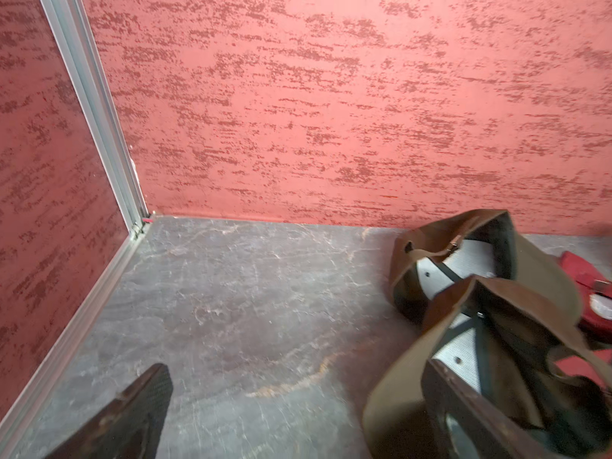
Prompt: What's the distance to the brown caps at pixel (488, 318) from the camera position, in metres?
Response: 0.35

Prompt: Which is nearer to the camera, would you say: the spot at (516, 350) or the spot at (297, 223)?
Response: spot at (516, 350)

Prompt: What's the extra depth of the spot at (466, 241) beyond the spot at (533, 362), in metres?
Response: 0.16

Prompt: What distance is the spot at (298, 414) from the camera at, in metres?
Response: 0.29

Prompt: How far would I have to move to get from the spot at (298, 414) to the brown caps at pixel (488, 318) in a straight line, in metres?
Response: 0.27

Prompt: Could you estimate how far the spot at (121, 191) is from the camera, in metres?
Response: 0.46

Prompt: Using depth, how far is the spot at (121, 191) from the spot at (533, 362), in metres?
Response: 0.64

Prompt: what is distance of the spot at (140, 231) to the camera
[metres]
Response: 0.50

